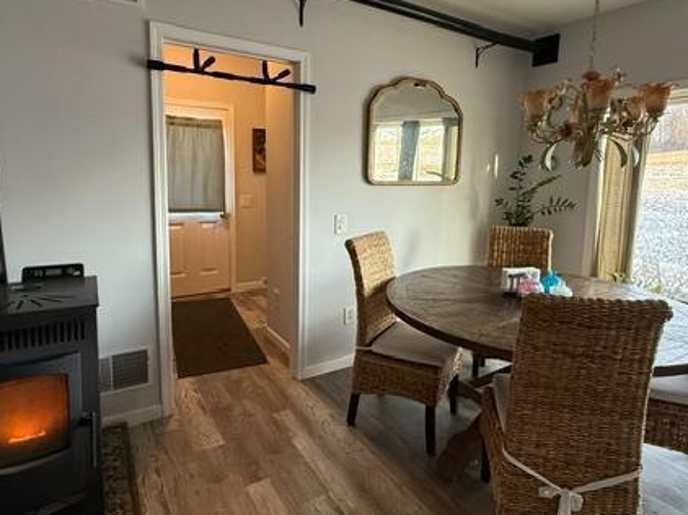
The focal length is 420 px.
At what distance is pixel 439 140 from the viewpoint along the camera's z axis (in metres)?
3.15

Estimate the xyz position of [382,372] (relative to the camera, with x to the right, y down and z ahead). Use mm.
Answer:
(199, 570, 2181)

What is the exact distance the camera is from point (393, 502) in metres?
1.84

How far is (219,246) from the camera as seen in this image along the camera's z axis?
15.5 ft

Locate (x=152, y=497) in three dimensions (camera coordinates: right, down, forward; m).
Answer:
(-0.79, 0.98, 1.86)

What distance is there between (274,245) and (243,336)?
894mm

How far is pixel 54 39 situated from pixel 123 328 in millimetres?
1401

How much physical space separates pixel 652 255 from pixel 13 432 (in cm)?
364

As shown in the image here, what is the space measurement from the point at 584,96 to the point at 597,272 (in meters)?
1.96

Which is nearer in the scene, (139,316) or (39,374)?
(39,374)

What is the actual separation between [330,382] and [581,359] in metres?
1.87

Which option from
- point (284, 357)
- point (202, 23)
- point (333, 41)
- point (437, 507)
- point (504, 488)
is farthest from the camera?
point (284, 357)

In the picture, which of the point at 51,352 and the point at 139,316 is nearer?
the point at 51,352

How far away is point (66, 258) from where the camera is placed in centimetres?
207

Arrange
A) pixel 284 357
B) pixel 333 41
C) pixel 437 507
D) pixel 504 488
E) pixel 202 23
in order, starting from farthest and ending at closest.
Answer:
1. pixel 284 357
2. pixel 333 41
3. pixel 202 23
4. pixel 437 507
5. pixel 504 488

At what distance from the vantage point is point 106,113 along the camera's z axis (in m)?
2.01

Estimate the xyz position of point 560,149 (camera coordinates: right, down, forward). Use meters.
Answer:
(1.71, -0.87, 3.21)

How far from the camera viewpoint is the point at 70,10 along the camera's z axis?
1867 mm

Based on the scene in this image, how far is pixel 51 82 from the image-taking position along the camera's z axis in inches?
74.1

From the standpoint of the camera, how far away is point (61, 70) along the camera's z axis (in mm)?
1892

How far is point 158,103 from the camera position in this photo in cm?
212

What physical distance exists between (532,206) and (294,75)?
229cm

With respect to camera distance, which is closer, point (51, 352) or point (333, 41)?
point (51, 352)
